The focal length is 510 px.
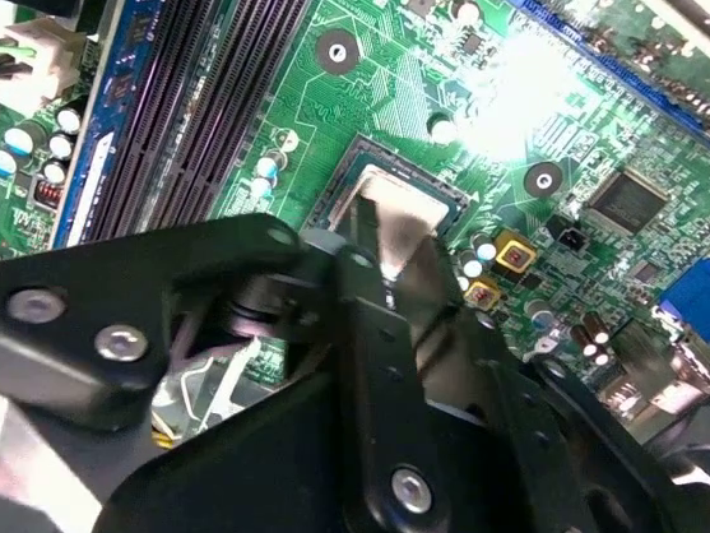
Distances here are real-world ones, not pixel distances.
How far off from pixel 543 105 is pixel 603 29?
0.04 m

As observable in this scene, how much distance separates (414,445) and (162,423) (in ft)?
0.55

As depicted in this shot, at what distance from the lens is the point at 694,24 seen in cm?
7.4

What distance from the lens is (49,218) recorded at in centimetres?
16.8

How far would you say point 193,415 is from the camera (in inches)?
7.38

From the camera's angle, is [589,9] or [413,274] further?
[413,274]

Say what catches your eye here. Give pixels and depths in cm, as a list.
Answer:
- cpu (397, 209): 16.2 cm

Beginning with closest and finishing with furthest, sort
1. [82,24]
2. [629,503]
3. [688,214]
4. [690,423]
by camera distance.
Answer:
1. [629,503]
2. [82,24]
3. [690,423]
4. [688,214]

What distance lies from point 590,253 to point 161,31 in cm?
15.1

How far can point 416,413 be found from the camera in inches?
2.99

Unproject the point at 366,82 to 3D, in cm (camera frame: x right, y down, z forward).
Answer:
(0.3, -5.3, 14.6)

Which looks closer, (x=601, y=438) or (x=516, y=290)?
(x=601, y=438)

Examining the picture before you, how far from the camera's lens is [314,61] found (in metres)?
0.14

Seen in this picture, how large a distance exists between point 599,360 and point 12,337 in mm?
184

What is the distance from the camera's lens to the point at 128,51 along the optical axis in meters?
0.12

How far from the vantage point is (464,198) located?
0.16 m

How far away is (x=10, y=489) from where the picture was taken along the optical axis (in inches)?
2.55

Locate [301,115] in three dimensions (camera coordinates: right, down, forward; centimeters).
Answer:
(-1.6, -4.5, 15.1)
